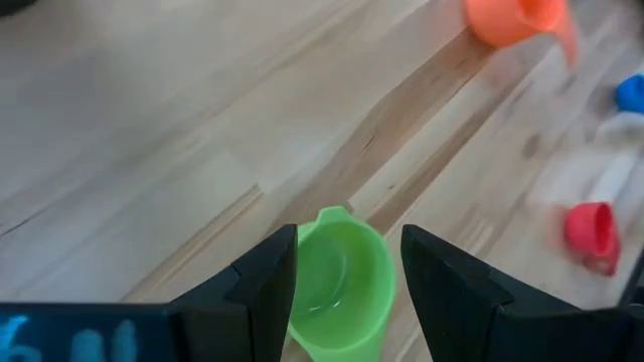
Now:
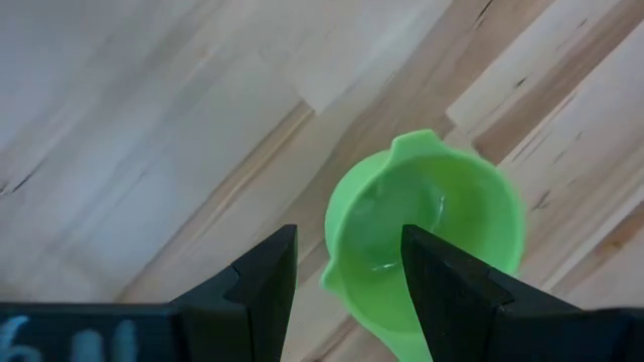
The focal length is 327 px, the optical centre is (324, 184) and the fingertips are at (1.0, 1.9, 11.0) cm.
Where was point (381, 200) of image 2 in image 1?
[307, 258]
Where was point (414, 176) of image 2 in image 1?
[329, 241]
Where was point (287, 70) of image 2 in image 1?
[249, 163]
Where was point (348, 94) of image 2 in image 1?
[287, 183]
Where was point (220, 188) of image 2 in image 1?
[187, 244]
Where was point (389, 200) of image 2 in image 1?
[312, 258]
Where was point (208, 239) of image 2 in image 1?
[169, 287]
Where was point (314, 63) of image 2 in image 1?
[267, 161]
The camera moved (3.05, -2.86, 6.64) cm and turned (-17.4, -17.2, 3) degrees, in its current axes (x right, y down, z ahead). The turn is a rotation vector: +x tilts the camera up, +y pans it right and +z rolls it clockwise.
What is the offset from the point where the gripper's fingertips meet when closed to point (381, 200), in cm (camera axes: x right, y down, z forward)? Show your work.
In image 1: (307, 258)
Lens distortion: small
Without the rotation = (307, 258) rotated by (17.4, 17.2, -3) degrees = (408, 156)
Shift in y = 156 - 200 = -44 px
Pixels from centre = 156 - 184 = -28 px
Depth = (focal length · move down - pixels from centre · move ahead) / shift = (327 · (-2.86) - (-28) · 6.64) / (-44) = (-935.22 - (-185.92)) / (-44) = -749.3 / (-44) = 17.0 cm
Right of the camera = (x - centre x) · depth / focal length = (381 - 324) · 17.0 / 327 = 3.0 cm
Down from the camera = (y - centre y) · depth / focal length = (200 - 184) · 17.0 / 327 = 0.8 cm
Offset = (right, down, depth) - fingertips = (3.0, 0.8, 17.0) - (1.0, 1.9, 11.0) = (2.0, -1.1, 6.0) cm
Would closing now pinch that exact spot? no
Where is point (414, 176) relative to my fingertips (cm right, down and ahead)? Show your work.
In image 1: (329, 241)
Lens distortion: small
Without the rotation = (329, 241) rotated by (17.4, 17.2, -3) degrees = (432, 137)
Shift in y = 137 - 176 = -39 px
Pixels from centre = 137 - 184 = -47 px
Depth = (focal length · move down - pixels from centre · move ahead) / shift = (327 · (-2.86) - (-47) · 6.64) / (-39) = (-935.22 - (-312.08)) / (-39) = -623.14 / (-39) = 16.0 cm
Right of the camera = (x - centre x) · depth / focal length = (414 - 324) · 16.0 / 327 = 4.4 cm
Down from the camera = (y - centre y) · depth / focal length = (176 - 184) · 16.0 / 327 = -0.4 cm
Offset = (right, down, depth) - fingertips = (4.4, -0.4, 16.0) - (1.0, 1.9, 11.0) = (3.4, -2.3, 5.0) cm
Would closing now pinch that exact spot? no
